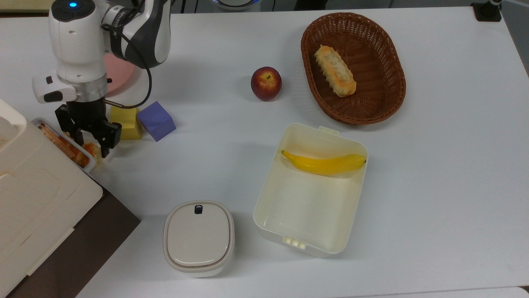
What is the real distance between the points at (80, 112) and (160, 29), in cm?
23.2
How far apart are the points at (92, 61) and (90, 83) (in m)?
0.047
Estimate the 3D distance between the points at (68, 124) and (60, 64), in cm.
20.4
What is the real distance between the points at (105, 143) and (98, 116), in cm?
8.2
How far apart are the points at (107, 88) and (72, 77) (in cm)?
7.9
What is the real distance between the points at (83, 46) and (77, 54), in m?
0.017
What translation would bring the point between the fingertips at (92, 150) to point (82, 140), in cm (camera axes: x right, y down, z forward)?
-2.5, -2.2, 0.1
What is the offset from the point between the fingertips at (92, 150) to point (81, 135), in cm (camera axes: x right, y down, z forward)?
-2.1, -3.3, -1.2
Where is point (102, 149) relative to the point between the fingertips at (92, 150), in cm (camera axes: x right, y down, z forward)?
3.6, -0.1, -2.9
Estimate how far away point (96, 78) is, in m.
0.689
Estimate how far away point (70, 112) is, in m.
0.743
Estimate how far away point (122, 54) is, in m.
0.707
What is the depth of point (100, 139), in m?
0.802
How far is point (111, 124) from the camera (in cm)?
78.8
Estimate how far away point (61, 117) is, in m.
0.794
